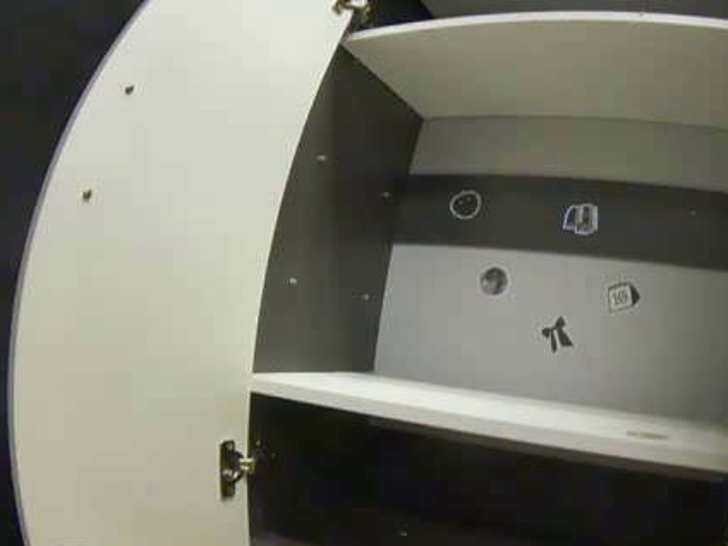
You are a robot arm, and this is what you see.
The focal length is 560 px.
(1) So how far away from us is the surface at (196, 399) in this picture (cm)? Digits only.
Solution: 49.3
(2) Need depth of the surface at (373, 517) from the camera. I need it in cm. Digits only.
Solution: 66.1
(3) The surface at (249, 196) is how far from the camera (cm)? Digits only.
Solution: 53.8
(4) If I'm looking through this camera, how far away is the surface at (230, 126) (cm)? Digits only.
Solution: 50.3
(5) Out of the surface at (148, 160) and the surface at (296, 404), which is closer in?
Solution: surface at (148, 160)
